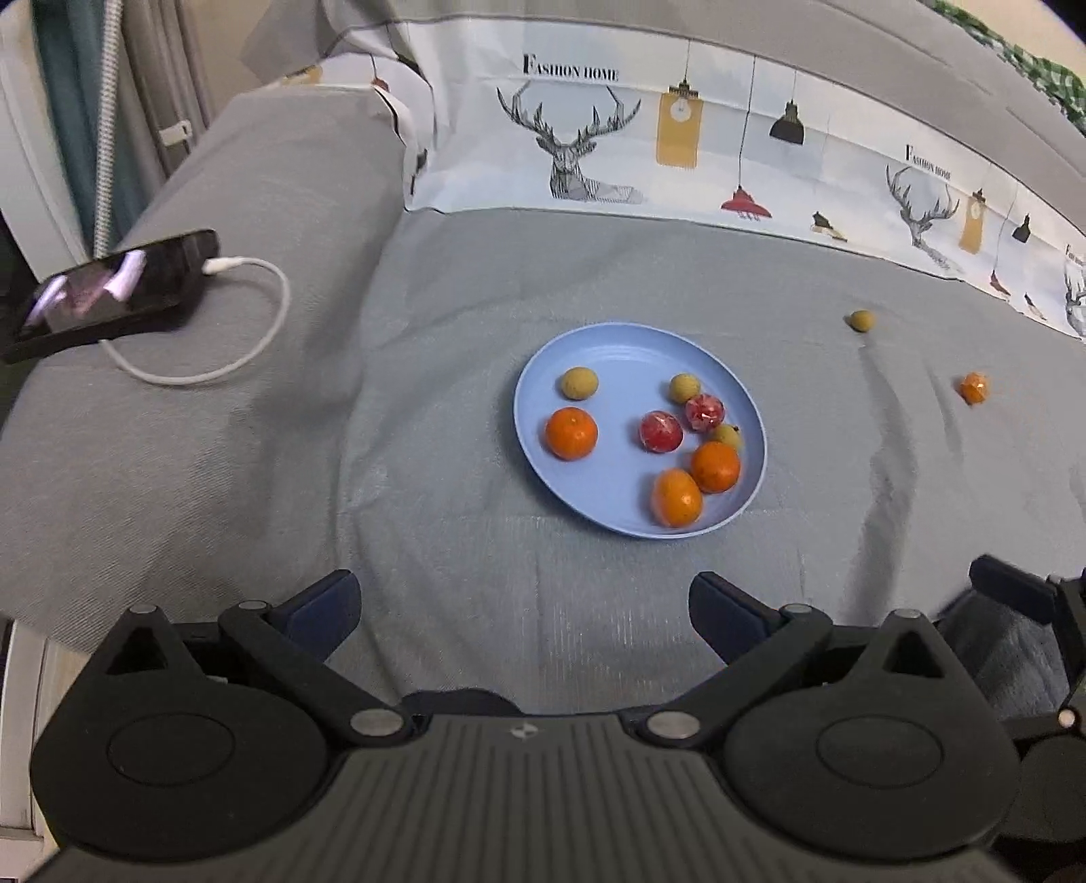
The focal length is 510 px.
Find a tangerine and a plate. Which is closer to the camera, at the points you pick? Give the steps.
Tangerine: pixel (572, 433), depth ≈ 35.1 cm
Plate: pixel (544, 381), depth ≈ 39.5 cm
Comparison: 35.1 < 39.5
Answer: tangerine
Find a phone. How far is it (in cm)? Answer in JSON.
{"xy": [116, 293], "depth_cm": 20.2}
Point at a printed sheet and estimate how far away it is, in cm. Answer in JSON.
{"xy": [679, 143], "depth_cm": 57.9}
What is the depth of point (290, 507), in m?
0.26
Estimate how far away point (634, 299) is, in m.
0.47
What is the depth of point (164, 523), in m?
0.17
